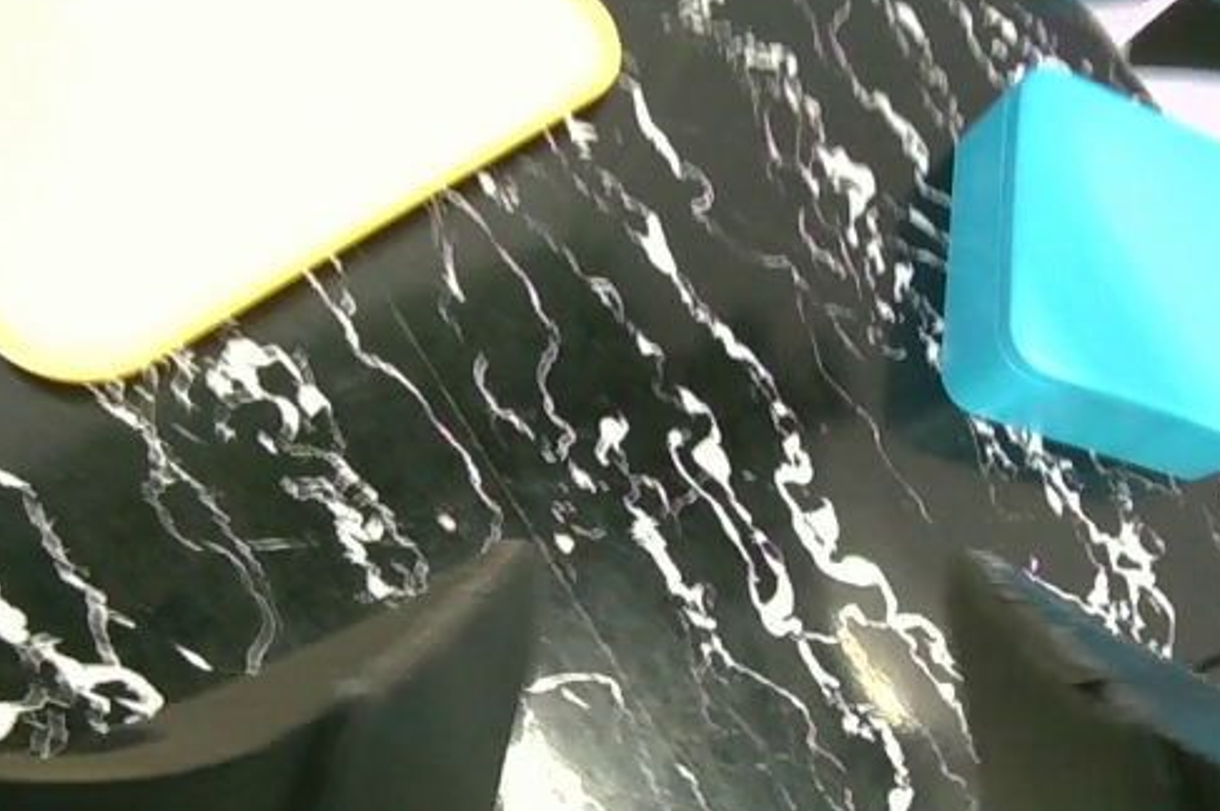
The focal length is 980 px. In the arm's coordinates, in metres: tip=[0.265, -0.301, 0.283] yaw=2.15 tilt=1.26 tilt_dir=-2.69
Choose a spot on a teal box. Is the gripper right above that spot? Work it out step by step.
Teal box: pixel (1121, 329)
Going straight down, the gripper lands at: (494, 727)
Error right in the picture ~ 0.272 m
Error up in the picture ~ 0.196 m
Picture right, in the arm's axes = (cos(yaw), sin(yaw)) = (cos(2.15), sin(2.15)) = (-0.547, 0.837)
Picture up, in the arm's axes = (-sin(yaw), cos(yaw)) = (-0.837, -0.547)
Move = error right * picture right + error up * picture up = 0.272 * (-0.547, 0.837) + 0.196 * (-0.837, -0.547) = (-0.313, 0.120) m
Goal = tip + move = (0.265, -0.301) + (-0.313, 0.120) = (-0.048, -0.181) m
Length of the move = sqrt((-0.313)**2 + 0.120**2) = 0.335 m
Lined up (within 0.02 m)? 0.335 >= 0.02, so no
